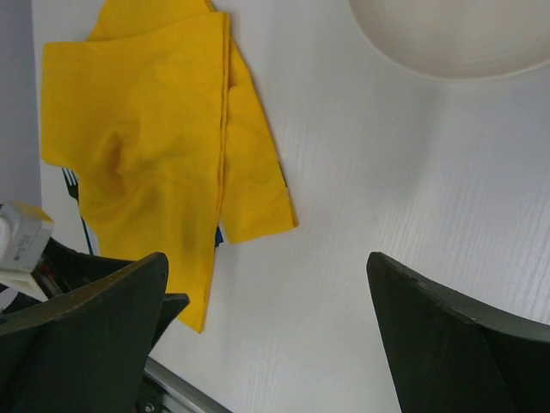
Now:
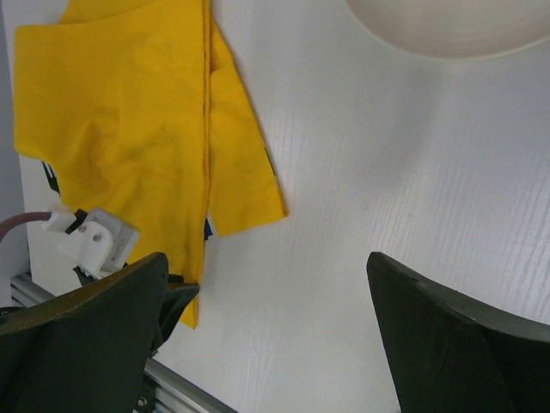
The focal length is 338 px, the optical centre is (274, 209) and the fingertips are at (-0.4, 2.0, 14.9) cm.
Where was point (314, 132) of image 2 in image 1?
[325, 146]
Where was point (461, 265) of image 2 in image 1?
[467, 275]
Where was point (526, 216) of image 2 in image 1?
[531, 228]
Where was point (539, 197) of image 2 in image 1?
[543, 210]
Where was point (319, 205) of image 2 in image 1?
[329, 216]
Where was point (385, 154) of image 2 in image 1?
[394, 167]
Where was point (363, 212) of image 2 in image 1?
[372, 222]
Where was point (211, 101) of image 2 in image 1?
[228, 114]
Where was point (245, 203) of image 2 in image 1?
[257, 212]
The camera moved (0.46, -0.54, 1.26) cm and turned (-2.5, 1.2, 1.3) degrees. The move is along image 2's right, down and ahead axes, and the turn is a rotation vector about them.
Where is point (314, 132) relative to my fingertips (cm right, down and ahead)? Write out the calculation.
In image 1: (325, 146)
Lens distortion: small
Without the rotation = (325, 146) rotated by (2.5, -1.2, -1.3) degrees = (317, 130)
Parallax in x = 317 - 314 = 3 px, too small to triangulate
Depth ≈ 29.7 cm
Right of the camera = (x - centre x) × depth / focal length = (314 - 274) × 29.7 / 338 = 3.5 cm
Down from the camera = (y - centre y) × depth / focal length = (132 - 209) × 29.7 / 338 = -6.8 cm
Offset = (right, down, depth) - fingertips = (3.5, -6.8, 29.7) - (-0.4, 2.0, 14.9) = (3.9, -8.8, 14.8) cm
Would the fingertips close on that exact spot? no
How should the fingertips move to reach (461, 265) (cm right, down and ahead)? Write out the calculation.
In image 1: (467, 275)
Lens distortion: small, but the parallax is too slight for a reliable depth
Depth ≈ 26.3 cm
Right of the camera ≈ 14.7 cm
Down from the camera ≈ 4.4 cm
Offset = (right, down, depth) - fingertips = (14.7, 4.4, 26.3) - (-0.4, 2.0, 14.9) = (15.1, 2.4, 11.4) cm
Would the fingertips close on that exact spot? no
